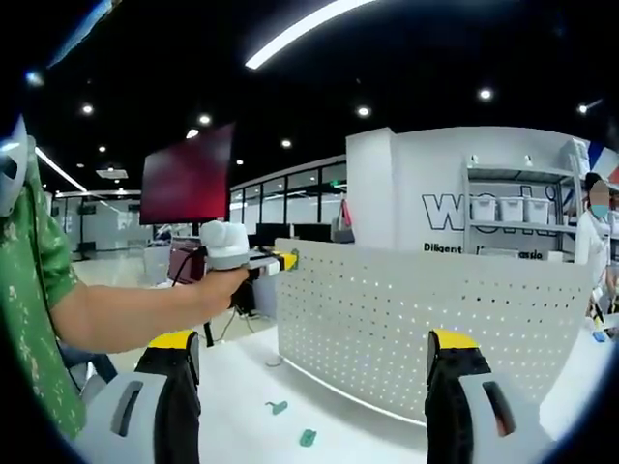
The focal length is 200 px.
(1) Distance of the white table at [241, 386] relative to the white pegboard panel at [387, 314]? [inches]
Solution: I get 16.0 inches.
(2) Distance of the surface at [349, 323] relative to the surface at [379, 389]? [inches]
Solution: I get 6.7 inches.
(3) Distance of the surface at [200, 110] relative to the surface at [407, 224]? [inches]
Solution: I get 141.0 inches.
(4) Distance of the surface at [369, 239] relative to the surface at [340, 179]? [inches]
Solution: I get 65.7 inches.
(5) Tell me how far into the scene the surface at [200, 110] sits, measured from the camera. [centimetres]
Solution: 240.2 centimetres or so.
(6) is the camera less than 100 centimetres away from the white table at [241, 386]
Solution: Yes.
